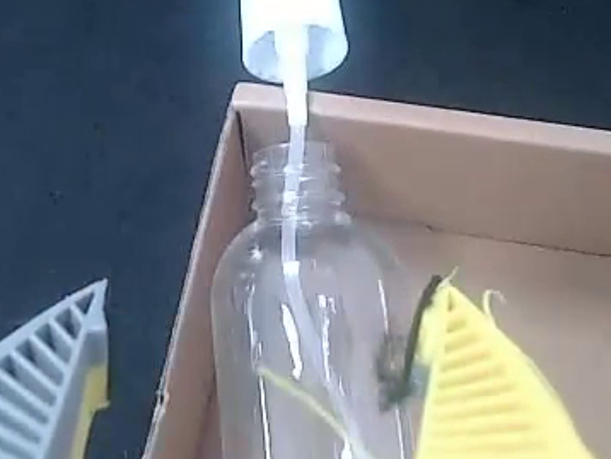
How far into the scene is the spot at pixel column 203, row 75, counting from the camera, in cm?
23.3
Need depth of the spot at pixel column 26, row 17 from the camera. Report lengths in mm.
240
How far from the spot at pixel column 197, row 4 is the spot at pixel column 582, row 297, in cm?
14.1
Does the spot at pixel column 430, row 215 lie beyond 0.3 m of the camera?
no
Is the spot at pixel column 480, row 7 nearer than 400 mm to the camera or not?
yes
